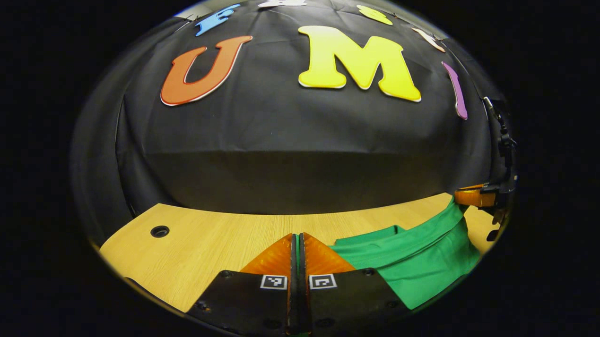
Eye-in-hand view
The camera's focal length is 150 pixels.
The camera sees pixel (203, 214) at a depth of 308mm.
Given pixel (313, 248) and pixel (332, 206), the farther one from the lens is pixel (332, 206).
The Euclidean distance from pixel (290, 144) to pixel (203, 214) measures 290mm.
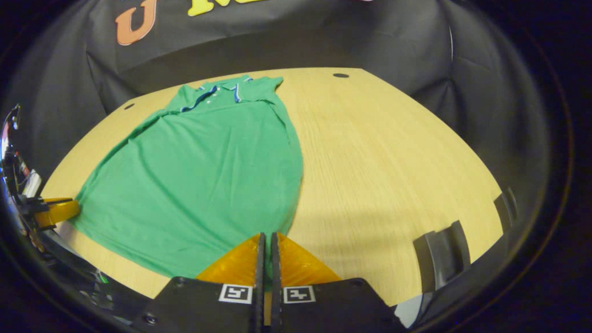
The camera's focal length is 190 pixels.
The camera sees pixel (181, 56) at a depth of 490mm.
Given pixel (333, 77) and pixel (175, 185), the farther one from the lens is pixel (333, 77).
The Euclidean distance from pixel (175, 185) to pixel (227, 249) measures 127mm.
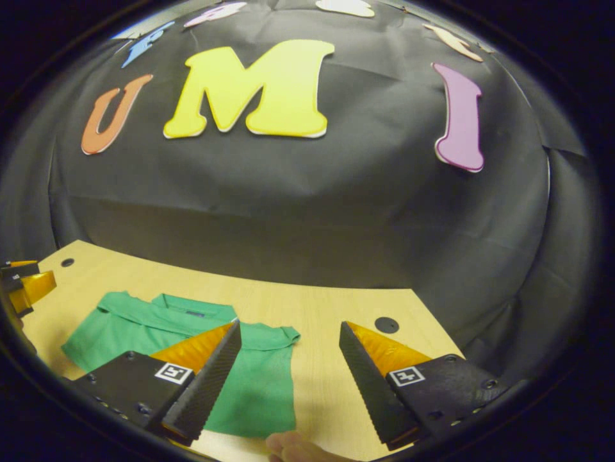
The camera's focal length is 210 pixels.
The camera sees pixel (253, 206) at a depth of 366mm.
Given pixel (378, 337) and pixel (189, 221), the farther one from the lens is pixel (189, 221).
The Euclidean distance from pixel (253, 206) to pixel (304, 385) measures 346mm.
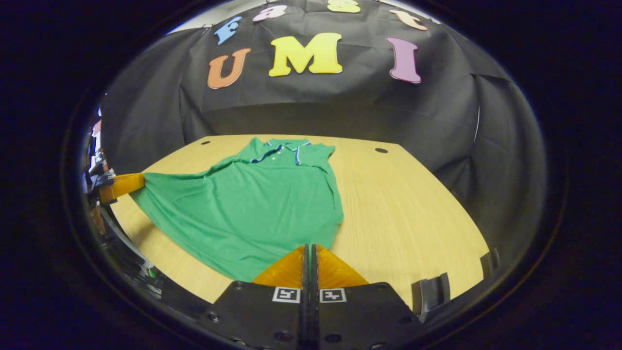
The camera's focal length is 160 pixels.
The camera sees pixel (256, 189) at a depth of 332mm.
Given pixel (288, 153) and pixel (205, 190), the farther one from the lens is pixel (288, 153).
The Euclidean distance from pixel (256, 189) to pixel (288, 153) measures 214mm.
